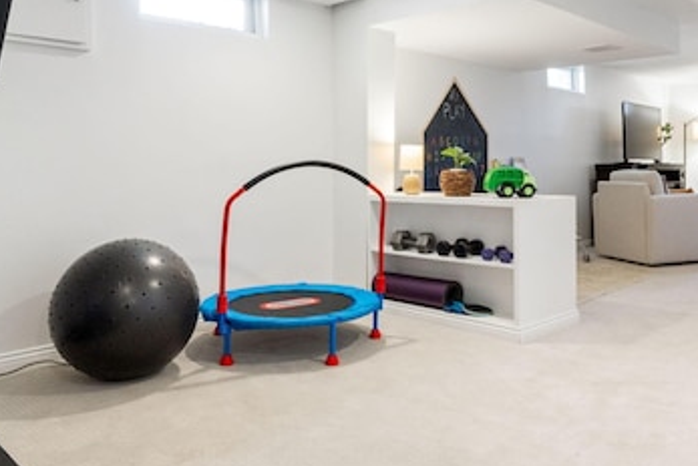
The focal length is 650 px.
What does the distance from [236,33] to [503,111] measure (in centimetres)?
331

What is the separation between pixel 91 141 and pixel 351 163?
1.78 meters

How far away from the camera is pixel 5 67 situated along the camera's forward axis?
336 cm

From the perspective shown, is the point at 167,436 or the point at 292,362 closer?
the point at 167,436

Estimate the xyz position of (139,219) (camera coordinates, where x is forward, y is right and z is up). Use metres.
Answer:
(3.94, -1.23, 0.09)

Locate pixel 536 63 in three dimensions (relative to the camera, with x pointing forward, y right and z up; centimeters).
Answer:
(612, 184, 168)

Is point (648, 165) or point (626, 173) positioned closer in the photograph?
point (626, 173)

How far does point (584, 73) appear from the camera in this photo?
7.98 metres

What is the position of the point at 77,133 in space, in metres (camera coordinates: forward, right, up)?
(3.65, -1.49, 0.56)

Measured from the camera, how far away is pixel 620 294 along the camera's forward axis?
5031mm

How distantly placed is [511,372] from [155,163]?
2.38m

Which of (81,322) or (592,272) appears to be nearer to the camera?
(81,322)

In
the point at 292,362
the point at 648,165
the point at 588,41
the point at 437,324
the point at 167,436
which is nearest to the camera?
the point at 167,436

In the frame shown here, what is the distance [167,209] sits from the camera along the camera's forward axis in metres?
4.05

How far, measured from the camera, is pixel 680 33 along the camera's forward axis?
599 cm

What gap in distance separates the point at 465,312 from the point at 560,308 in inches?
23.4

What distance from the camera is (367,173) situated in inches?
182

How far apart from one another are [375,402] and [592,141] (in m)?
6.44

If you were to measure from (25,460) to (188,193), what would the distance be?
78.9 inches

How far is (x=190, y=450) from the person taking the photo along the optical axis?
246 cm

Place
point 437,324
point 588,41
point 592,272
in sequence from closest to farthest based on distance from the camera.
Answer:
point 437,324, point 588,41, point 592,272

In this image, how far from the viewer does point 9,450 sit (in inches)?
98.3

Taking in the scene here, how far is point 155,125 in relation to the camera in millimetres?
3957
